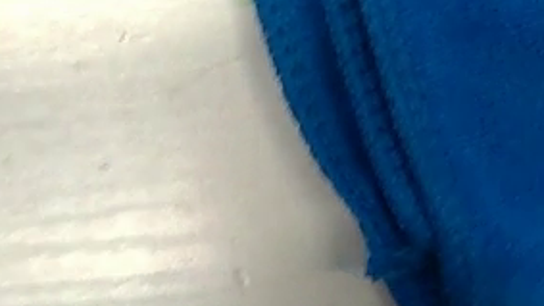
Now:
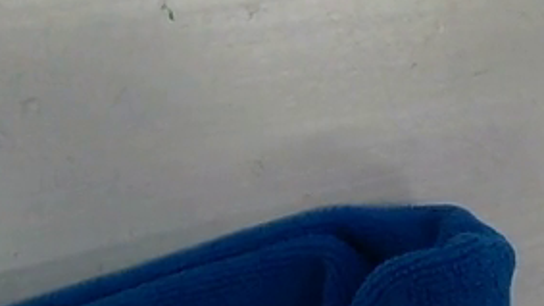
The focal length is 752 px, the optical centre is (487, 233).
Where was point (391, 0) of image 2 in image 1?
out of view
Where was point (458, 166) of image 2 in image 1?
out of view
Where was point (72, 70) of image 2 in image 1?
out of view
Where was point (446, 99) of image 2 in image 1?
out of view
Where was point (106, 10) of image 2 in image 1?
out of view
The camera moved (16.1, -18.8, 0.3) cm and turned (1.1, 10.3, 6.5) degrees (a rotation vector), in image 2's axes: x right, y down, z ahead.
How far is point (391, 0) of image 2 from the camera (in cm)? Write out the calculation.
Match in image 1: out of view, so can't triangulate
Estimated depth ≈ 17.3 cm
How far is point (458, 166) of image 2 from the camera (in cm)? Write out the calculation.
Match in image 1: out of view, so can't triangulate
Estimated depth ≈ 18.8 cm
